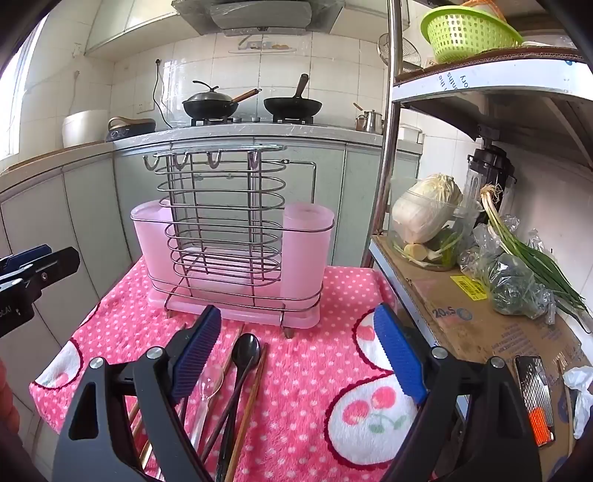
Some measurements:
required jaw opening for the pink cup near (x=303, y=250): 0.05 m
est. length of the pink cup near (x=303, y=250): 0.14 m
the black spoon near (x=245, y=350) observed depth: 0.26 m
